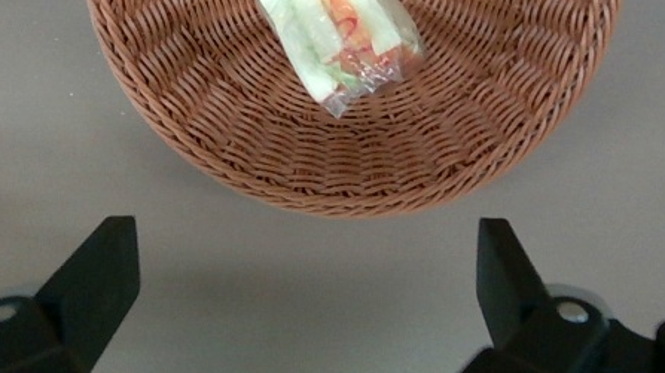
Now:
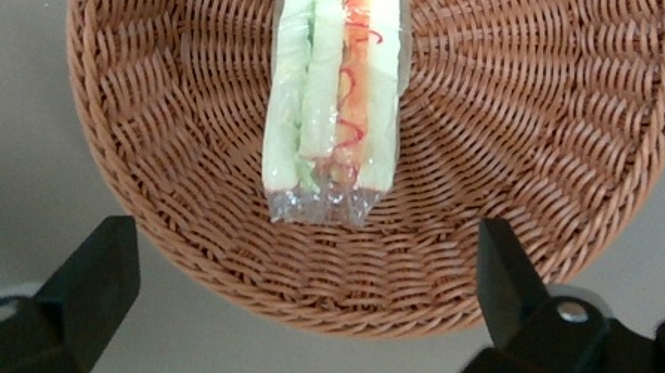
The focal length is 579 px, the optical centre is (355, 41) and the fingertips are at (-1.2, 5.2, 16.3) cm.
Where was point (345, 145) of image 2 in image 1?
[349, 35]
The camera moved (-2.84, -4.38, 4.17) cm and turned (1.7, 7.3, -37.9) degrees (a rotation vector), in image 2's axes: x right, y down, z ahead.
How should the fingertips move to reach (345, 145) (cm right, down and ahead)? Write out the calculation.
Match in image 1: (349, 35)
Lens distortion: small
With the camera's turn undone = (349, 35) rotated by (-1.7, -7.3, 37.9) degrees = (280, 25)
Parallax in y = 25 - 145 = -120 px
Pixels from centre = 25 - 41 = -16 px
Depth = (focal length * move down - pixels from centre * move ahead) / parallax = (579 * (-4.38) - (-16) * 4.17) / (-120) = (-2536.02 - (-66.72)) / (-120) = -2469.3 / (-120) = 20.6 cm
Right of the camera = (x - centre x) * depth / focal length = (345 - 355) * 20.6 / 579 = -0.4 cm
Down from the camera = (y - centre y) * depth / focal length = (145 - 41) * 20.6 / 579 = 3.7 cm
From the fingertips = (right, down, depth) - fingertips = (-0.4, 3.7, 20.6) - (-1.2, 5.2, 16.3) = (0.8, -1.5, 4.3) cm
Between the fingers? no
